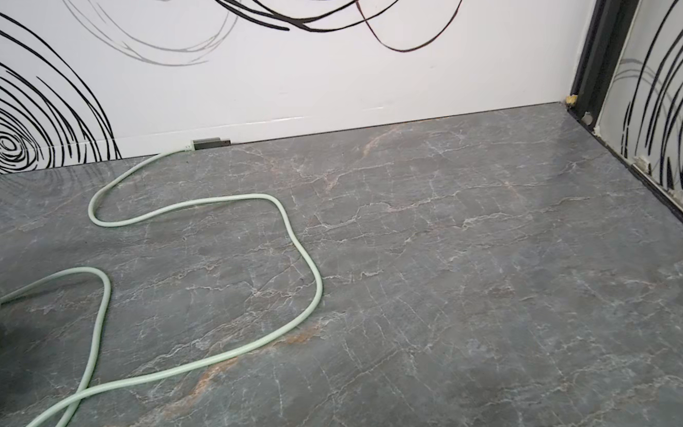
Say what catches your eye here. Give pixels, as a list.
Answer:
- pale cord (319, 285)

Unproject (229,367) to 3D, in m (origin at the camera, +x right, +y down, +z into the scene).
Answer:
(-0.069, 0.091, 0.215)

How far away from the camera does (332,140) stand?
1.376 feet

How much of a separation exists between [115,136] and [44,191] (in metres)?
0.110

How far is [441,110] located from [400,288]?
293 millimetres

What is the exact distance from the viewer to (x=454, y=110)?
45.5 cm

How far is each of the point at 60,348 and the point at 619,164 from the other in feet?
1.545

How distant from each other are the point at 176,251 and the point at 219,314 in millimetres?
90

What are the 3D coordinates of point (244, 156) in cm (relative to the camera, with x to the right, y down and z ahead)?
(-11.1, -6.0, 42.3)

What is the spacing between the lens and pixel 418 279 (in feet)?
0.791

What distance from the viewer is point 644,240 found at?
233 millimetres

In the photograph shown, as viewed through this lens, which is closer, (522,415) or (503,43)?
(522,415)

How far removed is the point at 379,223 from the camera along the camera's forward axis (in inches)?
11.58

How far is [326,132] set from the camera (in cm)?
43.8

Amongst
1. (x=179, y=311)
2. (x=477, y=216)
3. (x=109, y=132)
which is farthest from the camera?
(x=109, y=132)

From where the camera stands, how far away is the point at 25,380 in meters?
0.234

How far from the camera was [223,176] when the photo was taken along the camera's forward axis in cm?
39.4
